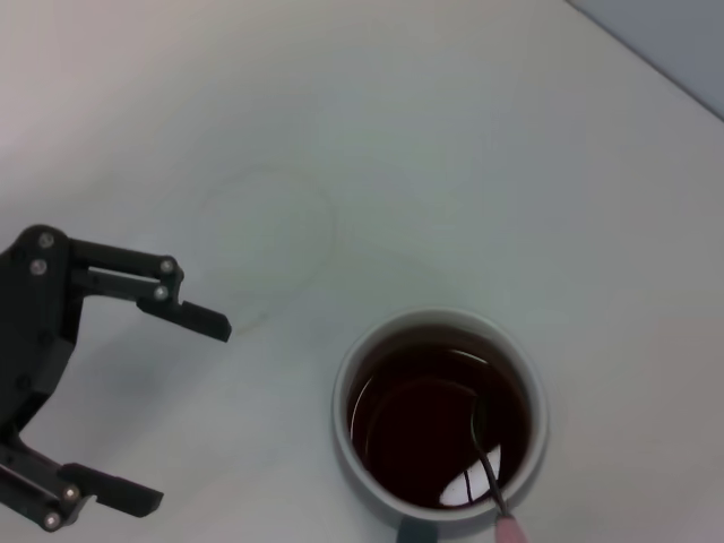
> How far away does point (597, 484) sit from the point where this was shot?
31.9 centimeters
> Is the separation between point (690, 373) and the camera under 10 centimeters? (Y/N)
N
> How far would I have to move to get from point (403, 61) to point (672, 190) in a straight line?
16.9 centimeters
